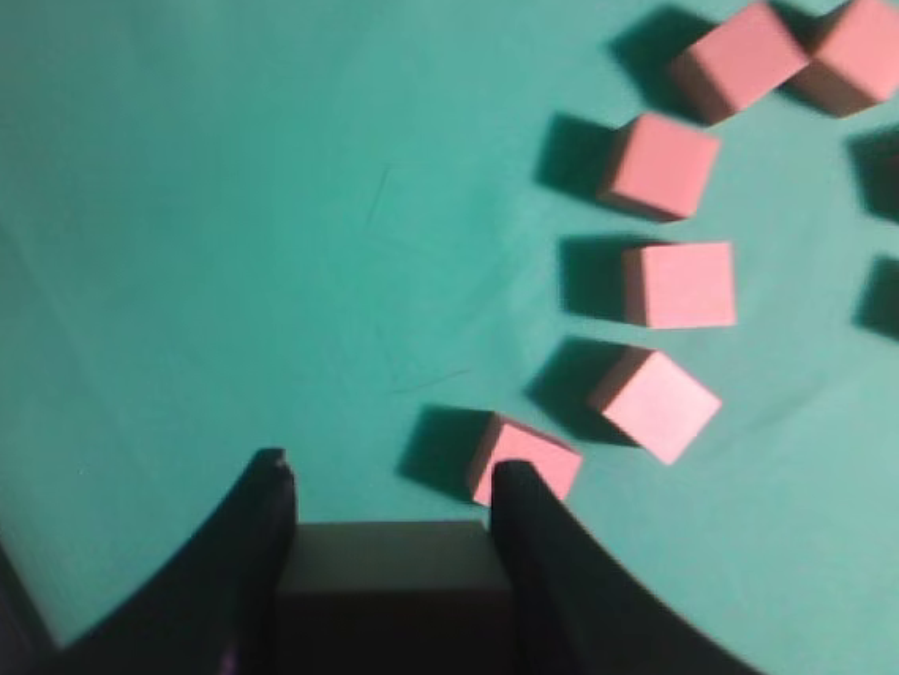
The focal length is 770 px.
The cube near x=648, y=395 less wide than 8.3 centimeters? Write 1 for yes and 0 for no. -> 1
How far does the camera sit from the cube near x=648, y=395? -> About 27.5 centimeters
